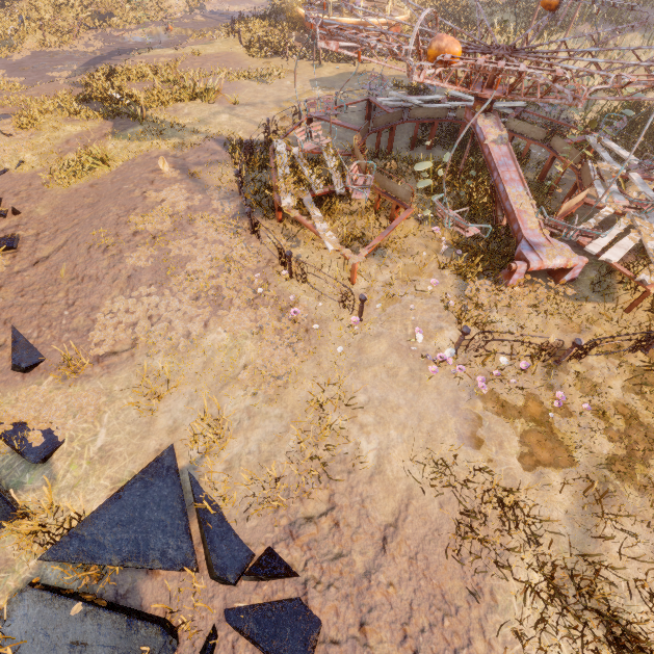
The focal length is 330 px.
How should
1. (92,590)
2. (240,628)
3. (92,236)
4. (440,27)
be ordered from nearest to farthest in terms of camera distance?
1. (240,628)
2. (92,590)
3. (92,236)
4. (440,27)

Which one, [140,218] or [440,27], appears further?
[440,27]

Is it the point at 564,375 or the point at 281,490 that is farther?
the point at 564,375

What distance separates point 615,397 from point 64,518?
920cm

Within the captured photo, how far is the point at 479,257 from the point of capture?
28.0 ft

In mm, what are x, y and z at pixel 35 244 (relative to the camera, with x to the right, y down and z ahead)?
(-7673, -2167, 8761)

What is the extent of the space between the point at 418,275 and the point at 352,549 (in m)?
5.82

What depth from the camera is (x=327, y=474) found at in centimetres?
479

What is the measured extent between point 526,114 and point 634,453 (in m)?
16.3

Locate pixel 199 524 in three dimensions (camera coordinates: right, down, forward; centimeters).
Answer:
(-189, 291, 489)

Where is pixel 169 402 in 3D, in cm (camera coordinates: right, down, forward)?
(-286, 138, 606)

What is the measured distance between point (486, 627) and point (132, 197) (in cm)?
1221

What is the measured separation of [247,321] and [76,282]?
456 cm

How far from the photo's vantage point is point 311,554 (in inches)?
184

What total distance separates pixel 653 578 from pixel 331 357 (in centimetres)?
547

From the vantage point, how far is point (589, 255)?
338 inches

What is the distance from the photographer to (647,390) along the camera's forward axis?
6205 millimetres

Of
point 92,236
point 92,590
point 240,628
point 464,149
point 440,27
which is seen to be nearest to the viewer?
point 240,628

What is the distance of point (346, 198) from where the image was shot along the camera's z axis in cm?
1014

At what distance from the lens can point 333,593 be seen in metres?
4.45

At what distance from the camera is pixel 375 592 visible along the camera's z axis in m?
4.40

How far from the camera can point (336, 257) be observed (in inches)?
329

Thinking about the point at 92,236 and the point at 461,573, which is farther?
the point at 92,236
